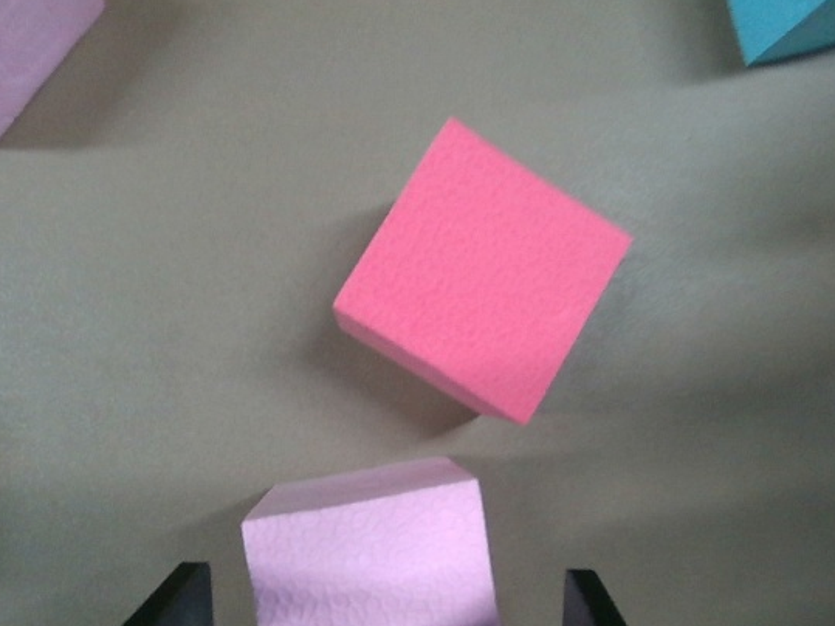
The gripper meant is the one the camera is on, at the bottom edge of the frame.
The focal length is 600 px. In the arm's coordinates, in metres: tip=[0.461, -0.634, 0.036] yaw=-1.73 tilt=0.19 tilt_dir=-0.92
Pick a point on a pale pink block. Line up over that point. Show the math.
Pale pink block: pixel (367, 561)
Going straight down, the gripper lands at: (388, 598)
Error right in the picture: about -0.005 m
Error up in the picture: about 0.014 m
Picture right, in the arm's axes = (cos(yaw), sin(yaw)) = (cos(-1.73), sin(-1.73)) = (-0.159, -0.987)
Picture up, in the arm's axes = (-sin(yaw), cos(yaw)) = (0.987, -0.159)
Move = error right * picture right + error up * picture up = -0.005 * (-0.159, -0.987) + 0.014 * (0.987, -0.159) = (0.015, 0.003) m
New position = tip + move = (0.461, -0.634) + (0.015, 0.003) = (0.476, -0.631) m
Length of the move = sqrt(0.015^2 + 0.003^2) = 0.015 m
Lined up before the move (within 0.02 m)? 0.015 < 0.02, so yes
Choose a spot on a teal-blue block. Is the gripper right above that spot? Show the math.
Teal-blue block: pixel (778, 24)
Going straight down, the gripper lands at: (388, 598)
Error right in the picture: about 0.145 m
Error up in the picture: about 0.187 m
Picture right, in the arm's axes = (cos(yaw), sin(yaw)) = (cos(-1.73), sin(-1.73)) = (-0.159, -0.987)
Picture up, in the arm's axes = (-sin(yaw), cos(yaw)) = (0.987, -0.159)
Move = error right * picture right + error up * picture up = 0.145 * (-0.159, -0.987) + 0.187 * (0.987, -0.159) = (0.162, -0.173) m
New position = tip + move = (0.461, -0.634) + (0.162, -0.173) = (0.623, -0.807) m
Length of the move = sqrt(0.162^2 + (-0.173)^2) = 0.237 m
Lined up (within 0.02 m)? 0.237 >= 0.02, so no
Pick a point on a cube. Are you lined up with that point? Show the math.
Cube: pixel (474, 287)
Going straight down, the gripper lands at: (388, 598)
Error right in the picture: about 0.023 m
Error up in the picture: about 0.084 m
Picture right, in the arm's axes = (cos(yaw), sin(yaw)) = (cos(-1.73), sin(-1.73)) = (-0.159, -0.987)
Picture up, in the arm's axes = (-sin(yaw), cos(yaw)) = (0.987, -0.159)
Move = error right * picture right + error up * picture up = 0.023 * (-0.159, -0.987) + 0.084 * (0.987, -0.159) = (0.079, -0.036) m
New position = tip + move = (0.461, -0.634) + (0.079, -0.036) = (0.540, -0.670) m
Length of the move = sqrt(0.079^2 + (-0.036)^2) = 0.087 m
Lined up (within 0.02 m)? 0.087 >= 0.02, so no
